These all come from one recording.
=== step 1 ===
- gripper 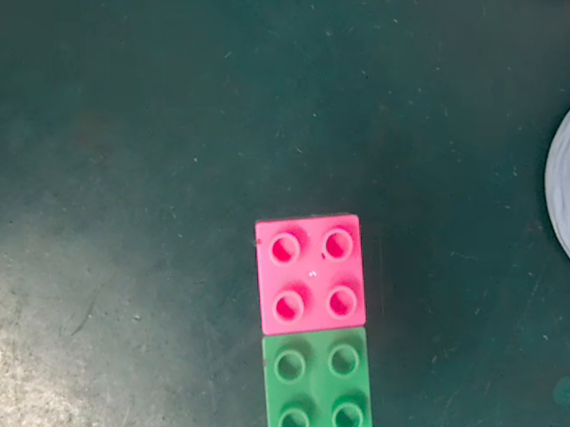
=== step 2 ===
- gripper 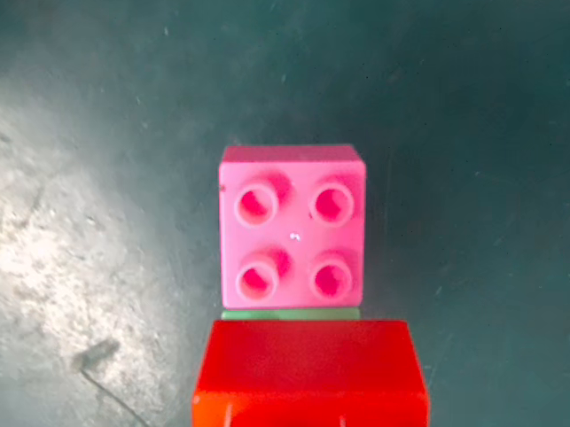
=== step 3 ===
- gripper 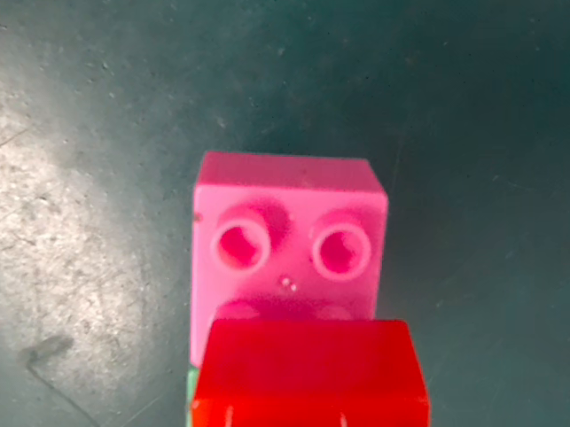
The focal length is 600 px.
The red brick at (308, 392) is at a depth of 77 mm.
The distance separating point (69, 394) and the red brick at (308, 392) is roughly 170 mm.
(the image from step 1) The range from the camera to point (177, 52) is 281 mm.
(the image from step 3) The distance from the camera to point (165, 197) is 200 mm.
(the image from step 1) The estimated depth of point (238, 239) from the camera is 283 mm.
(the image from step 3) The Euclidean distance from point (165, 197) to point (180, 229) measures 11 mm.
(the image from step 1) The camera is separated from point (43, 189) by 276 mm.
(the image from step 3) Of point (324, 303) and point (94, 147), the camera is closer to point (324, 303).
